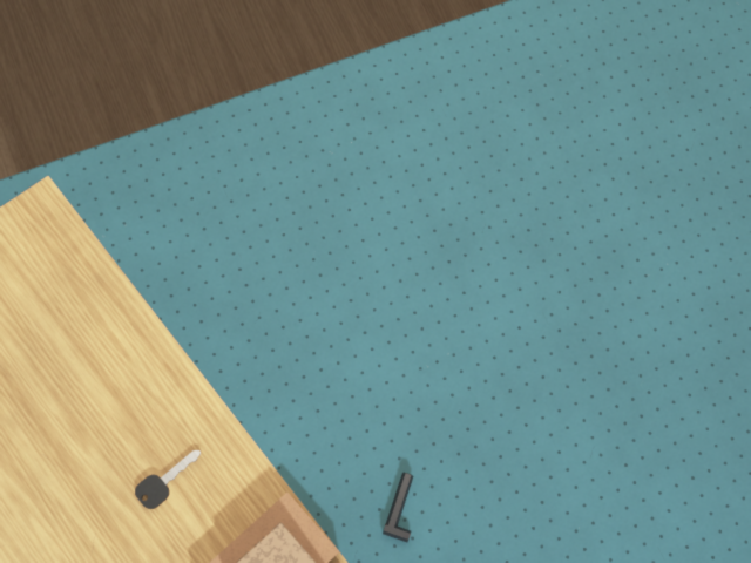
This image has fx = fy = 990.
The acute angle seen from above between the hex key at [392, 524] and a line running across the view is 71 deg.
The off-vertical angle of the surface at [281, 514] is 90 deg.
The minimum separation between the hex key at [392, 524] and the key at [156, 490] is 5.0 in.
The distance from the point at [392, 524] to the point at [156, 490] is 5.9 in.
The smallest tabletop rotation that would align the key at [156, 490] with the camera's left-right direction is 42 deg.
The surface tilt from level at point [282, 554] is 8 deg.
